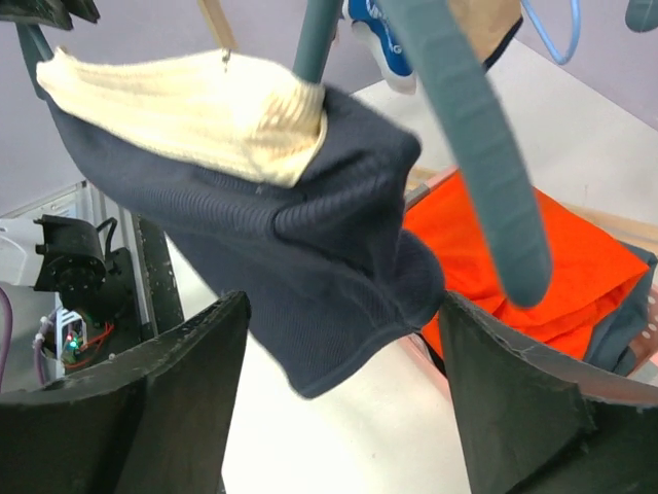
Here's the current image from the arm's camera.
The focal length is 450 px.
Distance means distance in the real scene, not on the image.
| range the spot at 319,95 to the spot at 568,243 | 376 mm |
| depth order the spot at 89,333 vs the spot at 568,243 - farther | the spot at 89,333 |
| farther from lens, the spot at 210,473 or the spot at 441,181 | the spot at 441,181 |
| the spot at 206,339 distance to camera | 104 mm |
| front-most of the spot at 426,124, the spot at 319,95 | the spot at 319,95 |
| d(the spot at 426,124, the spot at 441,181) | 224 mm |
